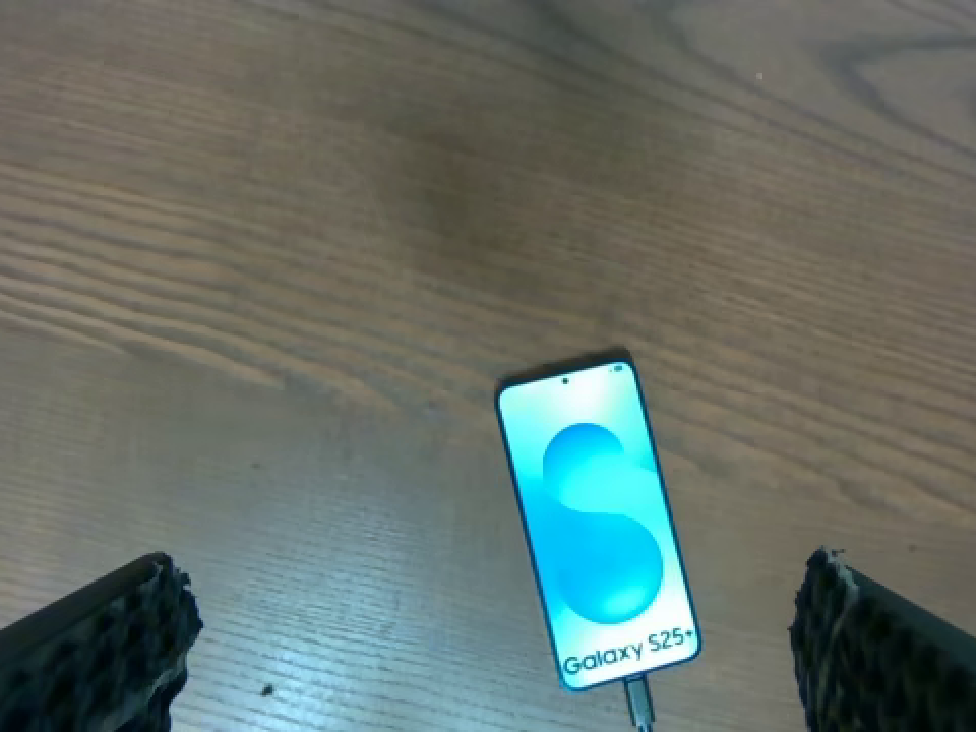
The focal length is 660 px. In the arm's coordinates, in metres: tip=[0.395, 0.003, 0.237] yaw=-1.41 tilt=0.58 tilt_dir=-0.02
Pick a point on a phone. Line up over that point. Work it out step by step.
Phone: at (572, 415)
Where the gripper would land: (440, 487)
Offset right in the picture ≈ 0.066 m
Offset up in the picture ≈ 0.037 m
Picture right, in the arm's axes = (cos(yaw), sin(yaw)) = (cos(-1.41), sin(-1.41)) = (0.160, -0.987)
Picture up, in the arm's axes = (-sin(yaw), cos(yaw)) = (0.987, 0.160)
Move = offset right × picture right + offset up × picture up = 0.066 × (0.160, -0.987) + 0.037 × (0.987, 0.160) = (0.047, -0.059) m
Goal = tip + move = (0.395, 0.003) + (0.047, -0.059) = (0.442, -0.056) m
Length of the move = √(0.047² + (-0.059)²) = 0.075 m
Lined up before moving (within 0.02 m)? 0.075 ≥ 0.02, so no
